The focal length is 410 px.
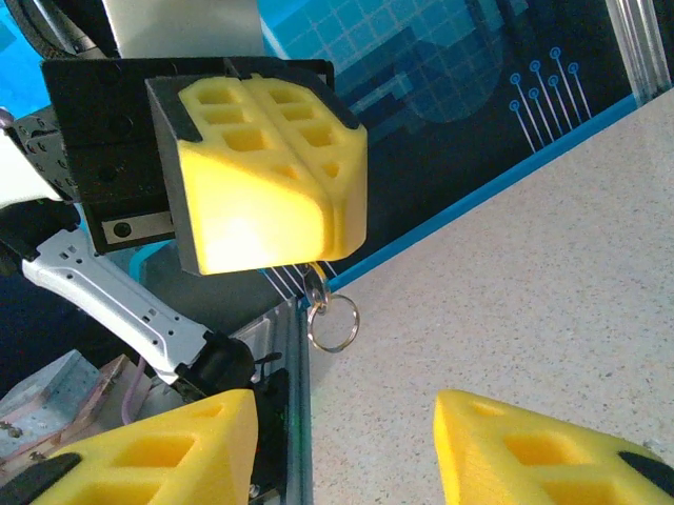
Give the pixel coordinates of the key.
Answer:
(316,280)

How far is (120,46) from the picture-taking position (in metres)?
0.136

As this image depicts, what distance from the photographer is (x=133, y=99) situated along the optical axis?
0.127 m

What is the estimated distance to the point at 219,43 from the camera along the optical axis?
5.72 inches

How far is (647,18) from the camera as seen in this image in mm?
641

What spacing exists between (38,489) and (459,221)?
2.227 ft

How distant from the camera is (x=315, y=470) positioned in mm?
438

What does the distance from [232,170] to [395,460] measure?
38.0 cm

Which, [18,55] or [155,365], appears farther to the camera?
[18,55]

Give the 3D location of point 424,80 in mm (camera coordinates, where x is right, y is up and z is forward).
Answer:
(143, 293, 682)

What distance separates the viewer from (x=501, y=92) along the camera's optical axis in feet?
2.294

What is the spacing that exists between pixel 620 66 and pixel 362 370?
67.7cm

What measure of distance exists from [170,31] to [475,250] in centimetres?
52.5

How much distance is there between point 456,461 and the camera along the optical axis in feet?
0.253

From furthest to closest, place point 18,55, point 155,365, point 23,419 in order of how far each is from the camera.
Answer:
point 23,419 → point 18,55 → point 155,365

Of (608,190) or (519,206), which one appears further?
(519,206)

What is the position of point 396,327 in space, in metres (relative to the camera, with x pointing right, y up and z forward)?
(0.078, -0.095, 0.555)

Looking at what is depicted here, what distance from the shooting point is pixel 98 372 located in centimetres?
75.9
